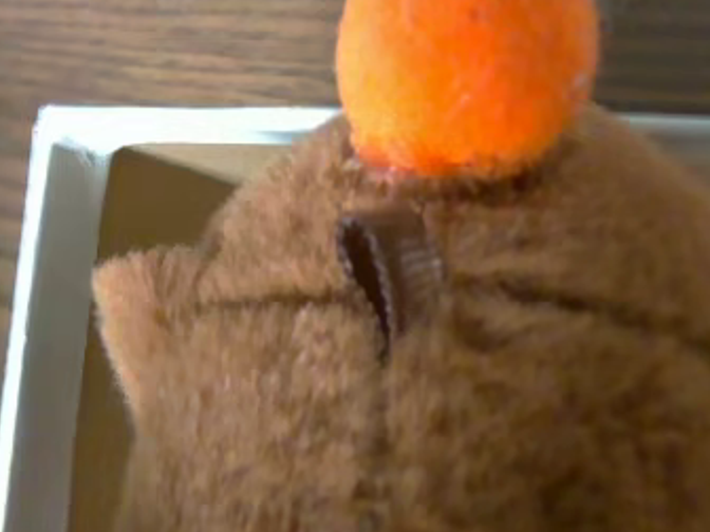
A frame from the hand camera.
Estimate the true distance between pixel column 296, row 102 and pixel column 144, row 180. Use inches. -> 3.9
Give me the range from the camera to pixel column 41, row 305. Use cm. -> 10.3
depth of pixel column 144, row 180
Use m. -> 0.112
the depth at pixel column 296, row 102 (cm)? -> 20.3
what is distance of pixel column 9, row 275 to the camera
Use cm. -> 23.0
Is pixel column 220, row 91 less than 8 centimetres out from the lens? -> No.
